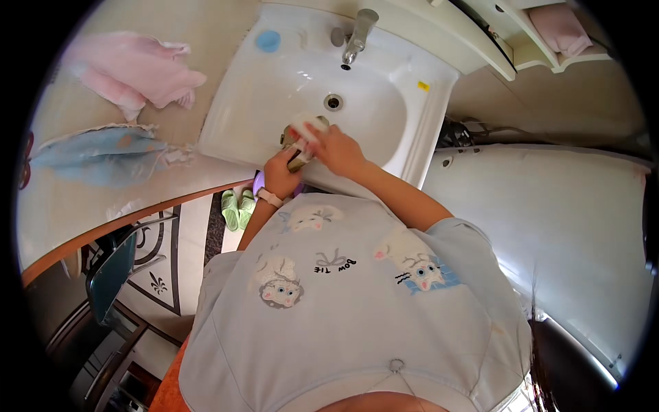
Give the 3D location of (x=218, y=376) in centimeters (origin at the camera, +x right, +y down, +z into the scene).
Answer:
(-10.9, 14.1, 12.5)

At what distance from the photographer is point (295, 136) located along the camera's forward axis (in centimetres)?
40.2

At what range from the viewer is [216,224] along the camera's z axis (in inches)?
50.93

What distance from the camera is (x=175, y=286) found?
137.0 cm

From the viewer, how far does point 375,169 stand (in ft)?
1.215

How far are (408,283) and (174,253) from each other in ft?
5.995

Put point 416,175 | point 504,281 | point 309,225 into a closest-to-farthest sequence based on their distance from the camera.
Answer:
point 504,281
point 309,225
point 416,175

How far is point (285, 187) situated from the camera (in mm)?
398

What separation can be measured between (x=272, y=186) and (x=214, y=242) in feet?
4.027

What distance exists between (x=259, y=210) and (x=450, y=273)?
33.5cm

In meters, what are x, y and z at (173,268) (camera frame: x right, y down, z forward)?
(-1.420, 0.412, 1.339)

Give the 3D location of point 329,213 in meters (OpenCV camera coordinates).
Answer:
(-0.016, -0.010, 0.336)

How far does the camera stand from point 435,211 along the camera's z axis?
325 millimetres

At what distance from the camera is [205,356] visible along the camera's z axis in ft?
0.463

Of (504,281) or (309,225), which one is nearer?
(504,281)

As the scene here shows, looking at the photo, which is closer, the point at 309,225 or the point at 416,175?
the point at 309,225

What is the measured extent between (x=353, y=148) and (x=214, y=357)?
0.383 meters

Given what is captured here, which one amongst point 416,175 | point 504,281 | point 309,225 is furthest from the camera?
point 416,175

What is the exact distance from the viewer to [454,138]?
0.702 m

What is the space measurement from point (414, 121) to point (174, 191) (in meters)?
0.684

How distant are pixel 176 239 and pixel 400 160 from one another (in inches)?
65.80

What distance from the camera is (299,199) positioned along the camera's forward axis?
1.347 feet
